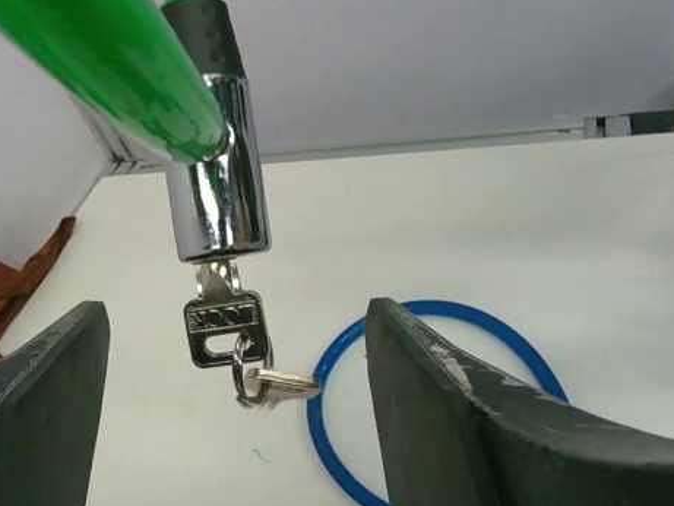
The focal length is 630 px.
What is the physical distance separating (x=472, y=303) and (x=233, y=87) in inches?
16.96

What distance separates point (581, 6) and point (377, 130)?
10.25 inches

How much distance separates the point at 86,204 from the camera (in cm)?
82.4

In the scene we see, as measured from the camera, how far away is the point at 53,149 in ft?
2.686

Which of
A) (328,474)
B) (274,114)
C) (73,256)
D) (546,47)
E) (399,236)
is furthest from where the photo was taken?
(274,114)

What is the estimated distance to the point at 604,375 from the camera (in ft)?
1.531

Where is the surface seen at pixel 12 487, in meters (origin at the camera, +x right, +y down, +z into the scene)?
(-0.044, 0.032, 0.080)

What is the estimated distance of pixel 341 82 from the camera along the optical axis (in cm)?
76.4

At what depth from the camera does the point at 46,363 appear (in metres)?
0.096

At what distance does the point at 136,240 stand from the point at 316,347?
30.3cm

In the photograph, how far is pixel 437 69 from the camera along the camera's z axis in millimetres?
725

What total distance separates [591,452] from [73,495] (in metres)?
0.089

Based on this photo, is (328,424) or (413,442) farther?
(328,424)

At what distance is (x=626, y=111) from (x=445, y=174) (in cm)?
21.8

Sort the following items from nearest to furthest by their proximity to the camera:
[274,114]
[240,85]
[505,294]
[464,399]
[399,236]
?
[464,399], [240,85], [505,294], [399,236], [274,114]

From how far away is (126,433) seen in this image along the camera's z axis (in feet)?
1.759

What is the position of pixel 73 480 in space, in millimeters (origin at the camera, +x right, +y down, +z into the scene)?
(-48, 42, 111)

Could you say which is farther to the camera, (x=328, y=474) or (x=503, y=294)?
(x=503, y=294)

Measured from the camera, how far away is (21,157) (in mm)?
769

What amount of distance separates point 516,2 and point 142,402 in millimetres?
533

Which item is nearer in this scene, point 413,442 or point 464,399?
point 464,399

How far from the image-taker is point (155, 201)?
2.567 ft

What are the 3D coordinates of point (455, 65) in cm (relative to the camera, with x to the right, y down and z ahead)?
(12.8, -20.8, 71.6)
